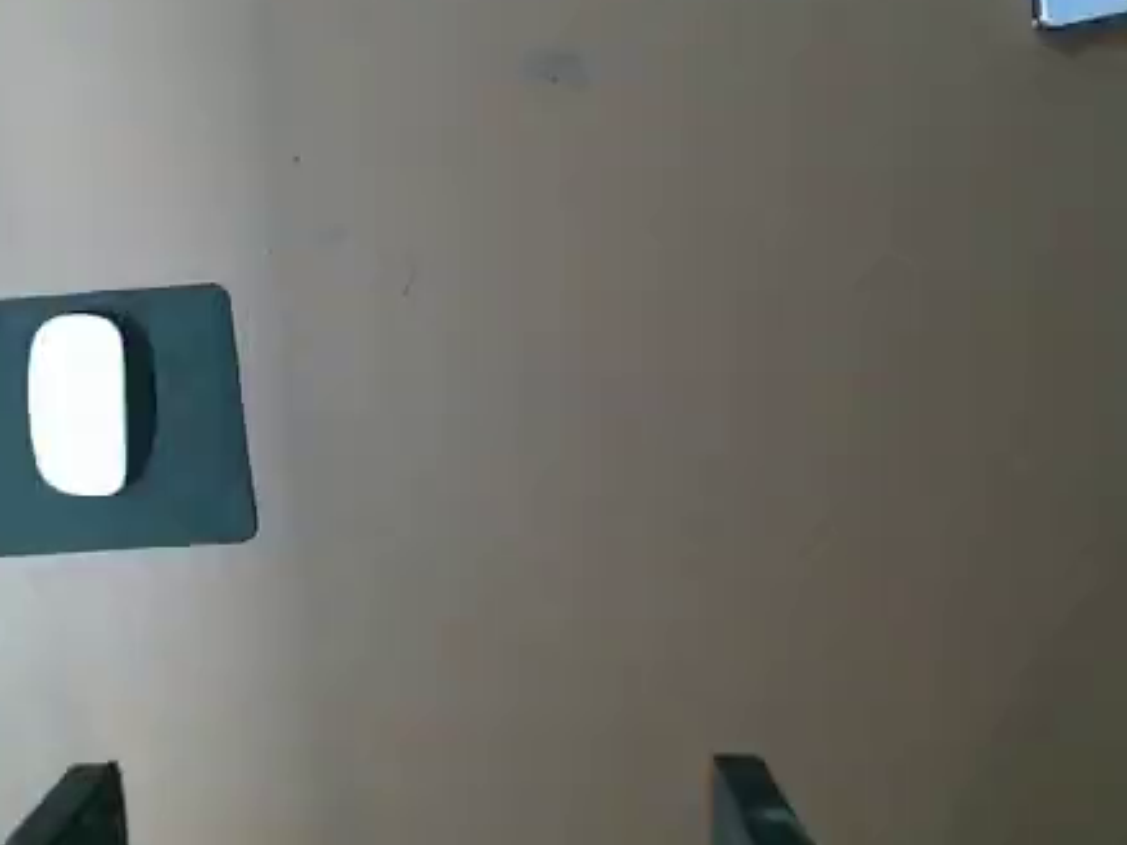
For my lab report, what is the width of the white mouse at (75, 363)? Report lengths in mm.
About 62mm across.

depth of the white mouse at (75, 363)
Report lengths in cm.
That's 59.8cm.

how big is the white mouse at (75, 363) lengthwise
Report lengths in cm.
Estimated 11.0cm.

